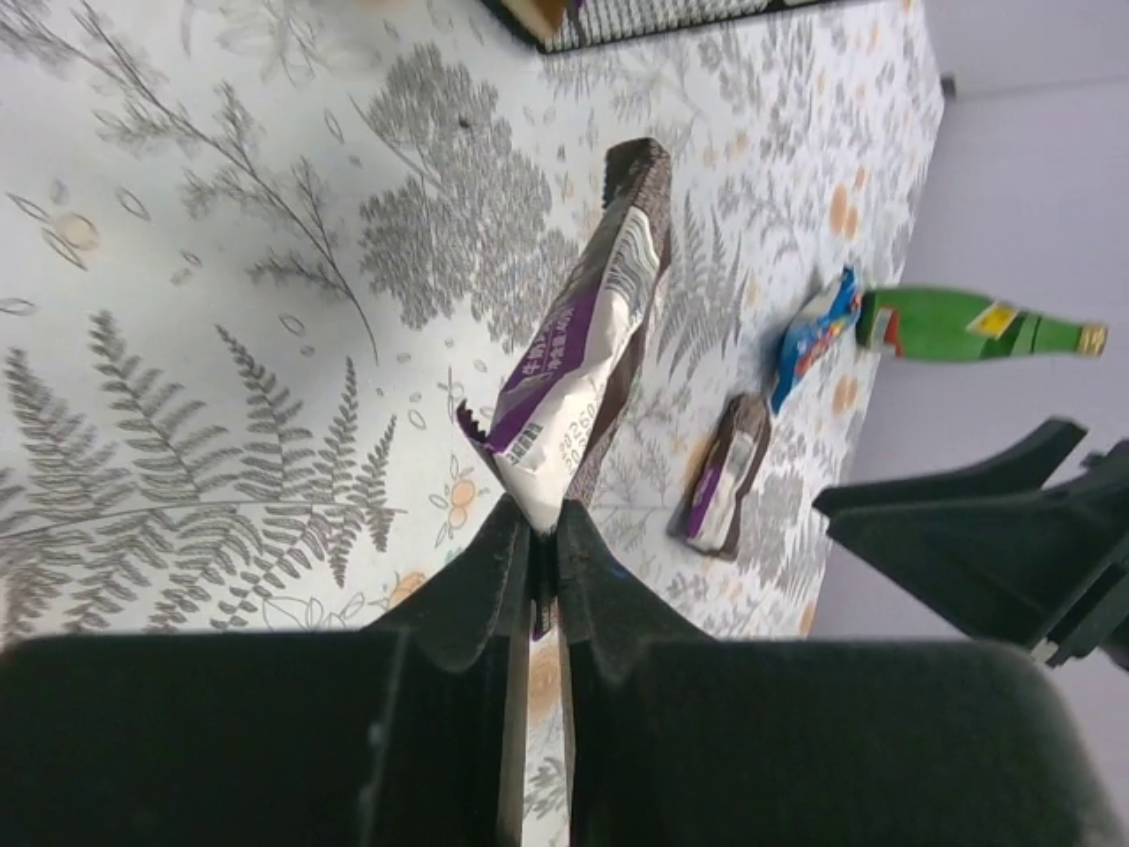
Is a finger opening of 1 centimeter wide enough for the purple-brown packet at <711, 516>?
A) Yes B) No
B)
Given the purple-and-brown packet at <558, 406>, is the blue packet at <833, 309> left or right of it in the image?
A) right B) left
A)
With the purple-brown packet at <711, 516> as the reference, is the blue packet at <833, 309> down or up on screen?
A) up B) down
A)
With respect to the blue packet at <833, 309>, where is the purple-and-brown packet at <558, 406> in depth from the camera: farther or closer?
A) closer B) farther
A)
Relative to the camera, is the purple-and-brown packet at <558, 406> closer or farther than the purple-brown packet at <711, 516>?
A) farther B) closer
B)
